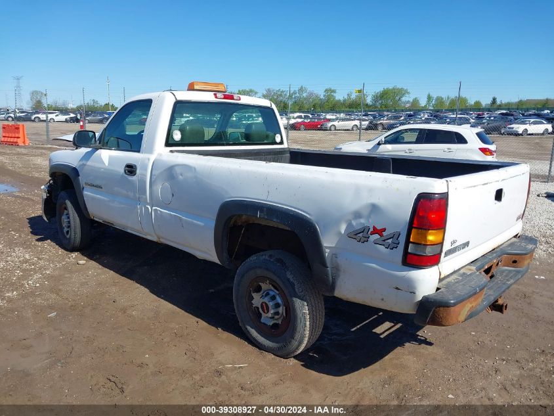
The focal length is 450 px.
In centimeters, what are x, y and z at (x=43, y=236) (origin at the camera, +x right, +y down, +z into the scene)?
(-338, 41, 654)

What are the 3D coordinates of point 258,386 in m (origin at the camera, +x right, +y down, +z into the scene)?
(-0.13, 1.24, 3.14)

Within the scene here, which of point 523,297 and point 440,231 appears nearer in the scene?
point 440,231

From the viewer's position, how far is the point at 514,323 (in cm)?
410

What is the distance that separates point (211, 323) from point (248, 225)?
0.98 metres

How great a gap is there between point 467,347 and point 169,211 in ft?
9.15

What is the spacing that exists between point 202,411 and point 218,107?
311 centimetres

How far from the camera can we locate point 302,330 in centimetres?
325

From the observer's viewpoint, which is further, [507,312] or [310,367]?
[507,312]

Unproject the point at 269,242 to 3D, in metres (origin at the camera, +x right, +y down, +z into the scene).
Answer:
(-0.06, 0.28, 3.75)

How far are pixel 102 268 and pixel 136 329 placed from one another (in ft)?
5.54

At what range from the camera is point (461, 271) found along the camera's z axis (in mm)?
2999

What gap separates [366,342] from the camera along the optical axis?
379 centimetres

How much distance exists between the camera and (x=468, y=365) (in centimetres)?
342

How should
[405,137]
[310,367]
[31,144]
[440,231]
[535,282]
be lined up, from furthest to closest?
[31,144]
[405,137]
[535,282]
[310,367]
[440,231]

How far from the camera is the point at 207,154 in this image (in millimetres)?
4671

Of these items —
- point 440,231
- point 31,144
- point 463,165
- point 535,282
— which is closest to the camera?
point 440,231

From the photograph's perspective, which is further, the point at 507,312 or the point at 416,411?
the point at 507,312

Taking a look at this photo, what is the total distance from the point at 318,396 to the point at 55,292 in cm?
306

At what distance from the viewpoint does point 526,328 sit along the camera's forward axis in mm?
3998

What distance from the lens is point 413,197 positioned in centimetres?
263

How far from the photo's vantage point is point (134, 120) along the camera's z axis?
480 centimetres

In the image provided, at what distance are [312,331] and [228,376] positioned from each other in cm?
69
